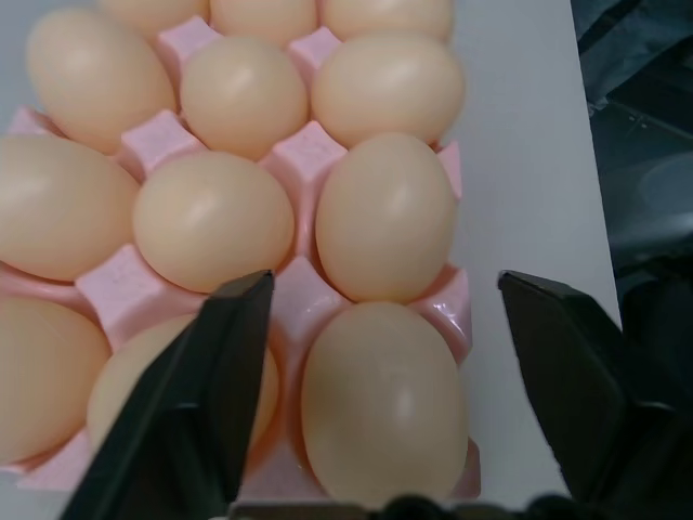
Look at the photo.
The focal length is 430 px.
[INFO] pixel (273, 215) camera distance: 110 millimetres
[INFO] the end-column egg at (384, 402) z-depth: 87 millimetres
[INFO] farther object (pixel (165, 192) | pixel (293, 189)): pixel (293, 189)
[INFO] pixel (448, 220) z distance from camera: 105 millimetres
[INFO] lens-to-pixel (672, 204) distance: 298 millimetres
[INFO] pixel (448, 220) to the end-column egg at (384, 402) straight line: 46 millimetres
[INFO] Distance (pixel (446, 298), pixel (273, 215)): 50 millimetres
